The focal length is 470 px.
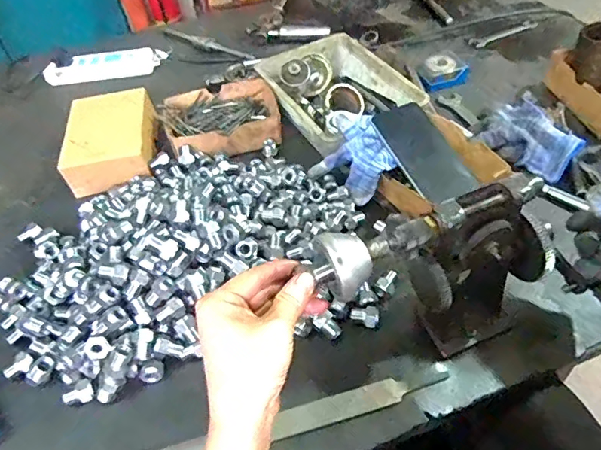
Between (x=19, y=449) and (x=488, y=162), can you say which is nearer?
(x=19, y=449)

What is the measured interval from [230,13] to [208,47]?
1062 millimetres

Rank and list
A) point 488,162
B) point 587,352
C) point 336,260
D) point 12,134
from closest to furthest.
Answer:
point 336,260 < point 587,352 < point 488,162 < point 12,134

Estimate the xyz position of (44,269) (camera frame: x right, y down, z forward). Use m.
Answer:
(-0.316, 0.054, 0.581)

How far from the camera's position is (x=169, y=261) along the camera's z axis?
1.622 ft

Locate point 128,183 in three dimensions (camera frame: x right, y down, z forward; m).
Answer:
(-0.245, -0.060, 0.672)

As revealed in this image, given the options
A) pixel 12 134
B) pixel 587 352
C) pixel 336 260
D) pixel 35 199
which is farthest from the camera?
pixel 12 134

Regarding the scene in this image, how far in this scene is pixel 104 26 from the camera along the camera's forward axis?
82.45 inches

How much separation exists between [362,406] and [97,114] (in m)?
0.574

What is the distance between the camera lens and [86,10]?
2034 mm

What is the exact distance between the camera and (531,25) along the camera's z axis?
0.922m

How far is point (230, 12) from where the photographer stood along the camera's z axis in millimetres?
1881

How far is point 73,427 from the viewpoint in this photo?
444 mm

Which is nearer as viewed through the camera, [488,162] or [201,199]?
[201,199]

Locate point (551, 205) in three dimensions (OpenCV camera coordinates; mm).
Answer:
(319, -25, 603)

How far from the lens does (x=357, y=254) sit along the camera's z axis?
35.2 centimetres

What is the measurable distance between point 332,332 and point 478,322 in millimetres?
152

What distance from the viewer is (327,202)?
62.0 cm

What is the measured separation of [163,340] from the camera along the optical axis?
476 millimetres

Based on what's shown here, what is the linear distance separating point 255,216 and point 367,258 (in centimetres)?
24.0

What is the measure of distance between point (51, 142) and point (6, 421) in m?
0.503

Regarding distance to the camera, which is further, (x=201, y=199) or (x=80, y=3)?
(x=80, y=3)

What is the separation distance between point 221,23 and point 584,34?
1.495 metres
